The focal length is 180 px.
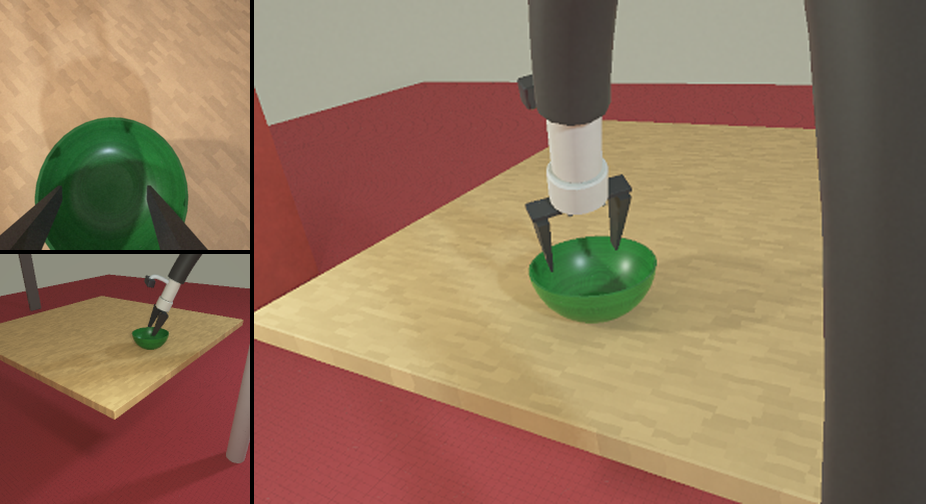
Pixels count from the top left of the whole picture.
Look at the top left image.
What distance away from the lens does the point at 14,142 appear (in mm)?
218

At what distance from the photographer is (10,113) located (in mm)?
226

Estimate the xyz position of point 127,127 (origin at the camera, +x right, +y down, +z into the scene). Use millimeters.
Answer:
(3, 3, 202)

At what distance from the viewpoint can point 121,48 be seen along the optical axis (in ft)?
0.914

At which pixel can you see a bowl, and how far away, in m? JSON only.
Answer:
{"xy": [110, 185], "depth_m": 0.221}

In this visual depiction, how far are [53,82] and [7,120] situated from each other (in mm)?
76

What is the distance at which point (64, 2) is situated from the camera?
0.283 m

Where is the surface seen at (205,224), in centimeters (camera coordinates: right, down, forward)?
(9.9, 12.3, 23.2)

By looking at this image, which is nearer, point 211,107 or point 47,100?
point 47,100

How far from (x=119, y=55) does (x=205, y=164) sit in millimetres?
197

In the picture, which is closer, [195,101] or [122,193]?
[122,193]

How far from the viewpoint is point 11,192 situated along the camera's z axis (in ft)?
0.670

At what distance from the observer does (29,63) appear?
24.8 centimetres

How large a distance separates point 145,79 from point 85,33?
11.5 cm

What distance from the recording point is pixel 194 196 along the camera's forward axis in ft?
0.784

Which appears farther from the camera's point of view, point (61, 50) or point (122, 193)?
point (61, 50)

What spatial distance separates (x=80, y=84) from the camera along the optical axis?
0.828 ft

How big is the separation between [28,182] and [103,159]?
0.091 m
